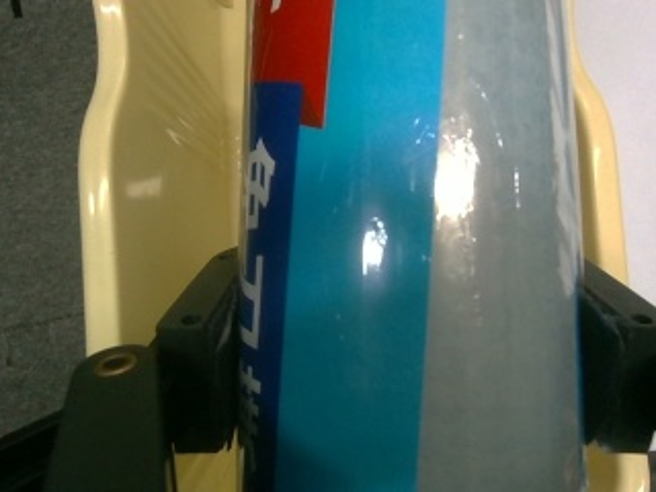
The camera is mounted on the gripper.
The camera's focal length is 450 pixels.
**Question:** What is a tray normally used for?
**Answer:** Holding or carrying items

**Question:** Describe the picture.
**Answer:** A shiny plastic-wrapped cylinder with a blue and grey label sits between black gripper jaws above a pale yellow tray.

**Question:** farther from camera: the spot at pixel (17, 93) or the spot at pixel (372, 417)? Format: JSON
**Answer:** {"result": "spot at pixel (17, 93)"}

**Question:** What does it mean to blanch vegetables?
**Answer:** Boil briefly, then chill in ice water

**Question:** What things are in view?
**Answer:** A wrapped roll, a yellow tray, black gripper fingers

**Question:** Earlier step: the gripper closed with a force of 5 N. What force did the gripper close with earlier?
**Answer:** The gripper closed with a force of 5 N.

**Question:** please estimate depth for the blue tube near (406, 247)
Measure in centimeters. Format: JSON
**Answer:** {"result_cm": 6.5}

